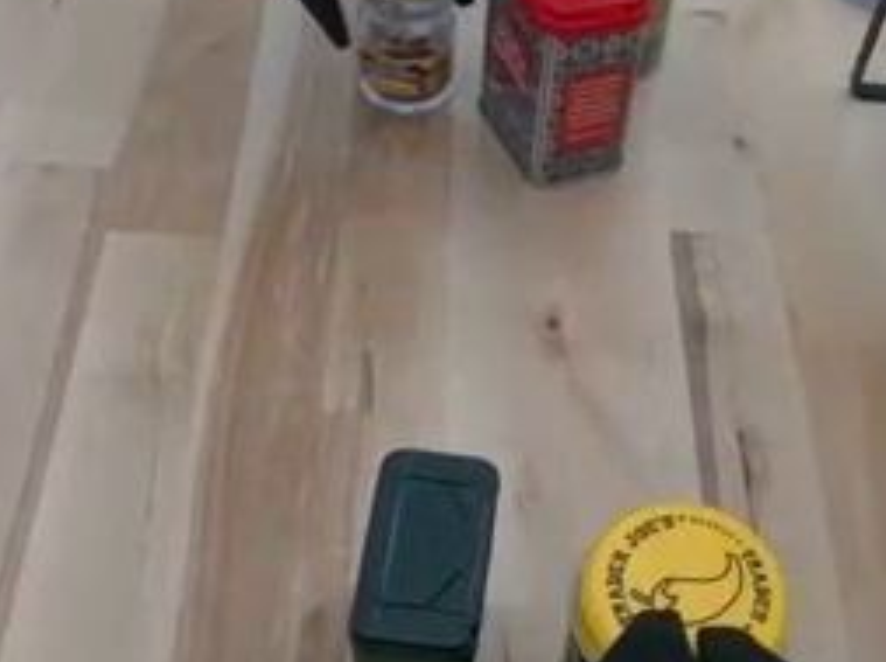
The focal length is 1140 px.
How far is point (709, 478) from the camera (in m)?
0.408
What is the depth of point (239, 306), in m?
0.424
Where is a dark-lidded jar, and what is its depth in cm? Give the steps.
Pixel: (407, 43)
Opposite edges: (362, 29), (453, 29)
Size in the image = 453 - 362 = 91 px
Physical size: about 3.7 cm
Depth = focal length * physical size / size in the image = 1140 * 3.7 / 91 = 46.4 cm
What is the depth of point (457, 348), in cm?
42.6
